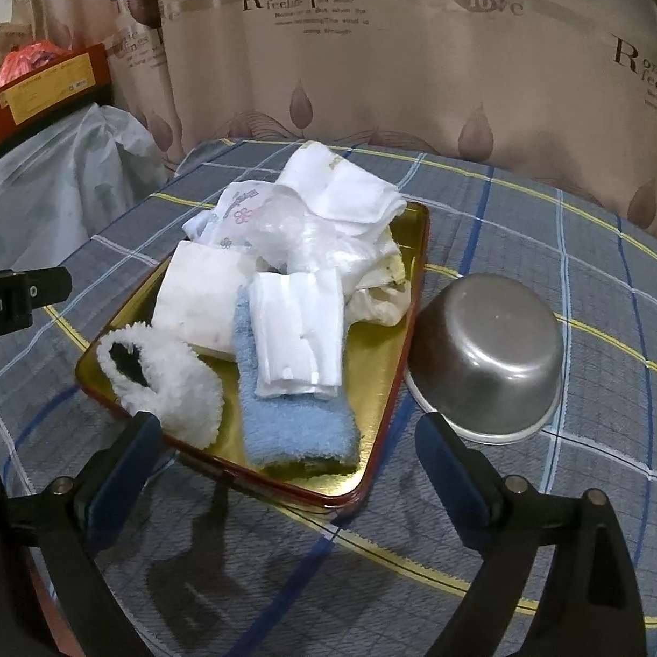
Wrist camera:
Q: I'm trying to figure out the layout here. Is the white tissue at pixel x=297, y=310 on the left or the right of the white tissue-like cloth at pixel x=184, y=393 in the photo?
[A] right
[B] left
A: [A] right
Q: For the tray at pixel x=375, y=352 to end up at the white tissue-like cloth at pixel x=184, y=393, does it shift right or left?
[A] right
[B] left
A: [B] left
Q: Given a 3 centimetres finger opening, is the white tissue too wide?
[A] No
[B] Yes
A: [B] Yes
